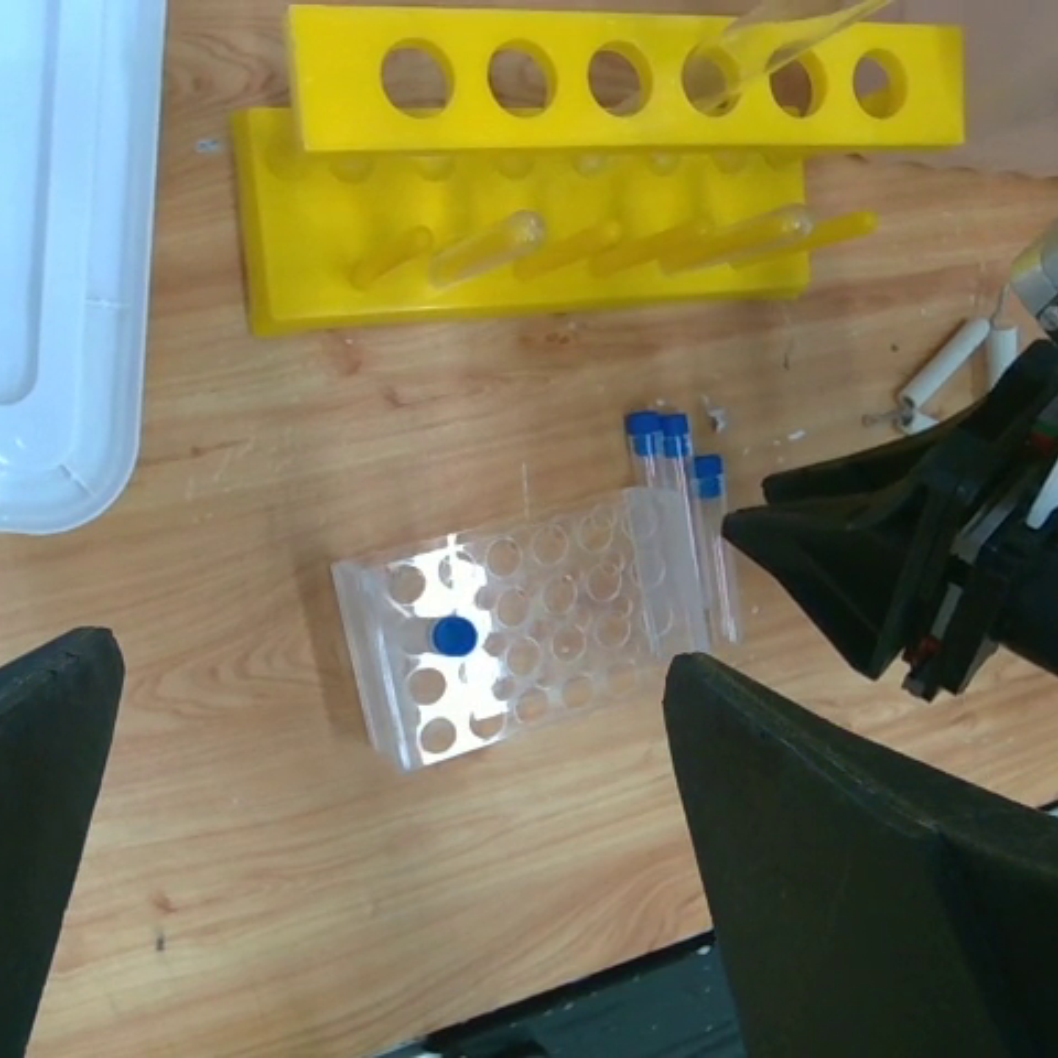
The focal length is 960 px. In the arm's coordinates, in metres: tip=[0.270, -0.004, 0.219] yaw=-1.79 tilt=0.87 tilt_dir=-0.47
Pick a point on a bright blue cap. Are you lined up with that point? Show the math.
Bright blue cap: at (455, 633)
Going straight down, the gripper lands at: (232, 567)
Gap right in the image ≈ 0.079 m
Gap up in the image ≈ -0.023 m
Image right, in the arm's axes = (cos(yaw), sin(yaw)) = (cos(-1.79), sin(-1.79)) = (-0.217, -0.976)
Image up, in the arm's axes = (-sin(yaw), cos(yaw)) = (0.976, -0.217)
Move = gap right * image right + gap up * image up = 0.079 * (-0.217, -0.976) + (-0.023) * (0.976, -0.217) = (-0.040, -0.072) m
Goal = tip + move = (0.270, -0.004) + (-0.040, -0.072) = (0.230, -0.076) m
Distance to move = sqrt((-0.040)^2 + (-0.072)^2) = 0.082 m
Lined up (within 0.02 m)? 0.082 >= 0.02, so no
